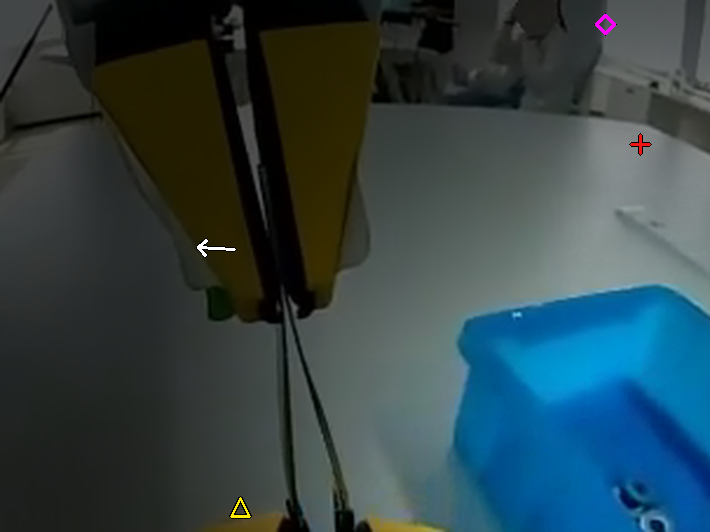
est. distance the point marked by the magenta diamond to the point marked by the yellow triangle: 193.4 inches
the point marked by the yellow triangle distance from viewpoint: 5.9 inches
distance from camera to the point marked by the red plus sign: 29.6 inches
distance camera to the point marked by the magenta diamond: 148.2 inches
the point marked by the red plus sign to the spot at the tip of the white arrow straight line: 35.2 inches
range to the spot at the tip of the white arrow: 2.6 inches
